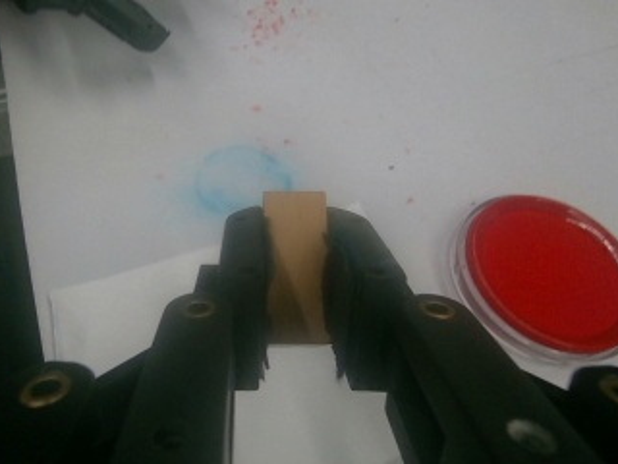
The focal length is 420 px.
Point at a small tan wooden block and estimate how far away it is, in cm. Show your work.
Pixel: (292, 207)
Edge pixels: (295, 191), (297, 342)
Apparent size = √((297 − 295)² + (342 − 191)²) = 151 px
Actual size ≈ 3.6 cm
Distance from the camera = focal length × actual size ÷ apparent size = 420 × 3.6 ÷ 151 = 10.0 cm
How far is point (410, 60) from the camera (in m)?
0.27
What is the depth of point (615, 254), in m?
0.19
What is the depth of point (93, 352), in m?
0.17
